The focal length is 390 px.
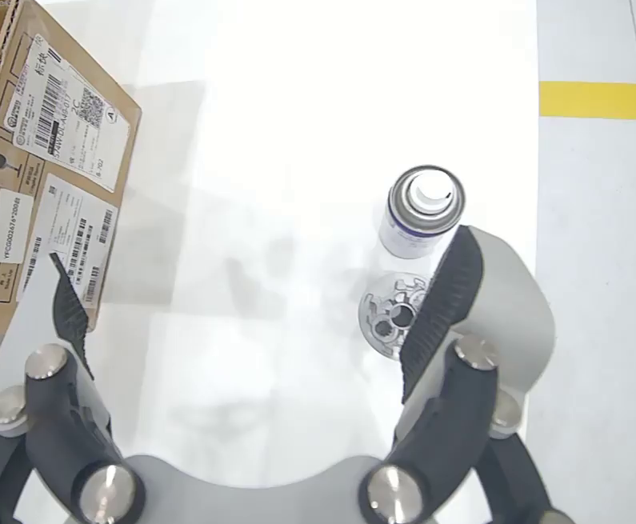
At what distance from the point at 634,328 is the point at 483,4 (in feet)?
2.602

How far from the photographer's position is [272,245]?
1.120 ft

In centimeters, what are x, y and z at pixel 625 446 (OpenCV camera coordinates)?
(58.1, 35.2, 81.2)

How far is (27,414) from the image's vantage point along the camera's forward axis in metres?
0.070

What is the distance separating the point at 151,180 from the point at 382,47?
0.260m

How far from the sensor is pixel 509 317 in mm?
84

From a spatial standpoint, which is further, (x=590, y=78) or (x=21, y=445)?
(x=590, y=78)

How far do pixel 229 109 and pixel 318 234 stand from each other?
156 mm

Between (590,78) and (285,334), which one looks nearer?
(285,334)

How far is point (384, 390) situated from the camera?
0.319 m

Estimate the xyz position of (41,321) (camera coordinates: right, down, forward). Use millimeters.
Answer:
(-66, 15, 86)

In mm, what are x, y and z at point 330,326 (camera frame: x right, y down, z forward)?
(7, 56, 329)

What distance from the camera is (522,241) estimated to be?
32.1 cm

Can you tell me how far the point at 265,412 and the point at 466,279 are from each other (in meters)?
0.274

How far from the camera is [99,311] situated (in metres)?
0.350

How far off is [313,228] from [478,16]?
0.833 ft

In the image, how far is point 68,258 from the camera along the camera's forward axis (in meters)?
0.298

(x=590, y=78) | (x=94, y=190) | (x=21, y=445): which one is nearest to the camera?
(x=21, y=445)

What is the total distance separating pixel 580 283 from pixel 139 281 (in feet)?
2.937

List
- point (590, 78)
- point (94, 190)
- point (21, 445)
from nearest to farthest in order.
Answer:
point (21, 445) → point (94, 190) → point (590, 78)

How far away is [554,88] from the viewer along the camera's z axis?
0.972m

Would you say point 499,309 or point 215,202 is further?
point 215,202

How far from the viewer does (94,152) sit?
31.0 cm
